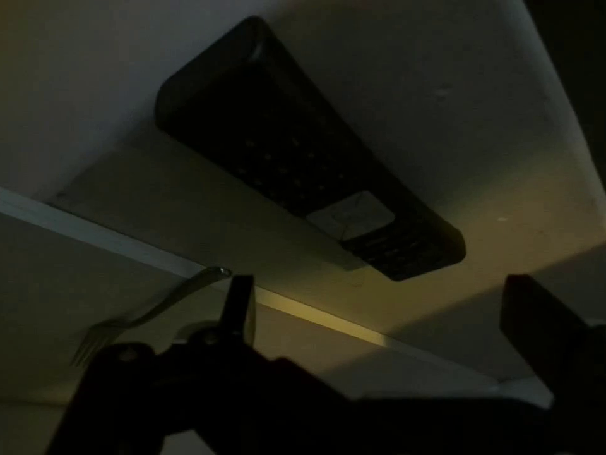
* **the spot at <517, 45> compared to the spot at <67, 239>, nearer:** The spot at <517, 45>
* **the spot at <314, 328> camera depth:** 41 cm
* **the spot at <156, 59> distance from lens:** 17 cm
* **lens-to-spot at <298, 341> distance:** 43 cm
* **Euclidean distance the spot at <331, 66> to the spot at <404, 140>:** 6 cm
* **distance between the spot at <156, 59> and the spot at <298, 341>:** 31 cm
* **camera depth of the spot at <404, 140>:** 21 cm
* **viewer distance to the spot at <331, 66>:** 17 cm
